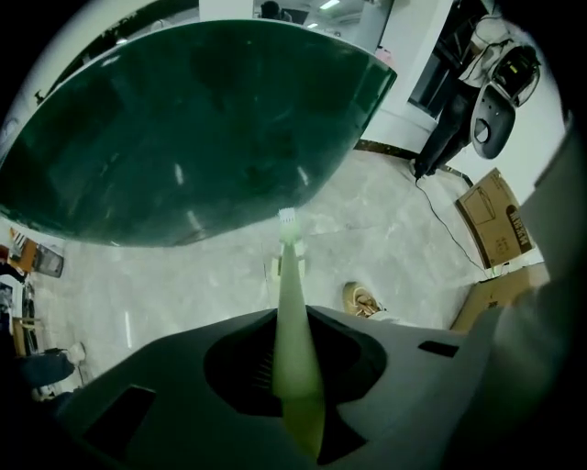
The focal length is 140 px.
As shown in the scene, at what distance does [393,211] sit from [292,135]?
72.5 centimetres

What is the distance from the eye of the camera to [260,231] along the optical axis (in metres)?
0.519

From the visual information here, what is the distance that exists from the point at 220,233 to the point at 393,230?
789mm

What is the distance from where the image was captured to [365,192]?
27.00 inches

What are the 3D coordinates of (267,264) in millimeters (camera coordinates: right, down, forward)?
(-93, 104, 478)

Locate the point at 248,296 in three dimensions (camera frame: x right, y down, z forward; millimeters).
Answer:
(-152, 206, 430)

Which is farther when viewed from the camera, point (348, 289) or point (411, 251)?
point (411, 251)

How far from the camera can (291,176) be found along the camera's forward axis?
325 millimetres

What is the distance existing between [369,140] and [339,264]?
0.888 meters

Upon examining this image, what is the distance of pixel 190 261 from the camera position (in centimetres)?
44.0

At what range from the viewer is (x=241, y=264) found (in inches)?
18.29

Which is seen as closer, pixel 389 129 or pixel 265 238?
pixel 265 238

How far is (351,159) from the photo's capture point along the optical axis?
2.589 ft

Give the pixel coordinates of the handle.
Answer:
[296,367]

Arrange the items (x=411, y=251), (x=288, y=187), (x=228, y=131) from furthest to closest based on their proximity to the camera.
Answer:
1. (x=411, y=251)
2. (x=288, y=187)
3. (x=228, y=131)

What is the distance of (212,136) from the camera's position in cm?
15.2

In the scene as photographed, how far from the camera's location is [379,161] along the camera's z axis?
84.3 cm

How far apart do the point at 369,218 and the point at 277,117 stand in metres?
0.603
